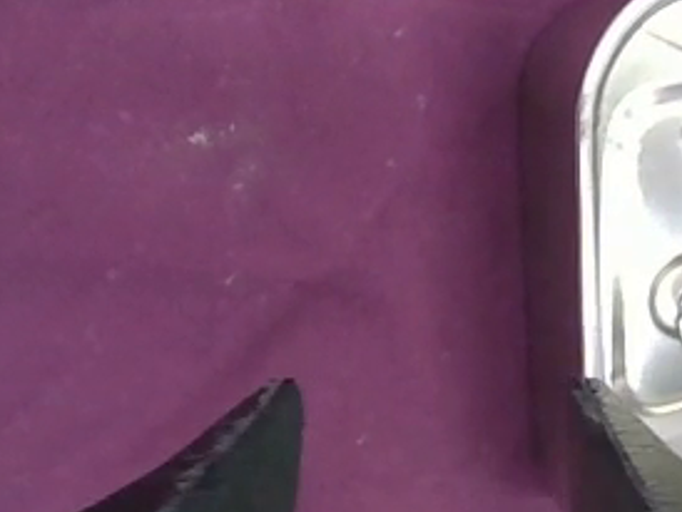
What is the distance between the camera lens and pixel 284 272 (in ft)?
0.738

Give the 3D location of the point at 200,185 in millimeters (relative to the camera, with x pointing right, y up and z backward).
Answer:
(-29, 15, -215)

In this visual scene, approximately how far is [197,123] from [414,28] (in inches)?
2.04

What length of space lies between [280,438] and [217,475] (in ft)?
0.089

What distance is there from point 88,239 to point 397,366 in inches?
3.06

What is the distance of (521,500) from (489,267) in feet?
0.226

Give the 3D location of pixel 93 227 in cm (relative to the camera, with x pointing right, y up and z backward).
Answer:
(-5.1, 0.6, -21.2)

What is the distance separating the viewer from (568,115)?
19.1 centimetres

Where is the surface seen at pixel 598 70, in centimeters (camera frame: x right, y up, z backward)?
(5.0, 3.6, -18.4)

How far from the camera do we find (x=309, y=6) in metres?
0.209

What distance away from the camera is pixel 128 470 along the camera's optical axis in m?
0.229

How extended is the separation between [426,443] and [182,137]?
98 mm

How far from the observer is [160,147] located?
0.690 feet

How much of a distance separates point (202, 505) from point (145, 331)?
0.125 m

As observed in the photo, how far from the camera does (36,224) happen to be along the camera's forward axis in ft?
0.684

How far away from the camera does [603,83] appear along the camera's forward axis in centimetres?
18.5

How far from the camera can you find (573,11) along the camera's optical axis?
0.221 metres

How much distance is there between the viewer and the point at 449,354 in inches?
9.54
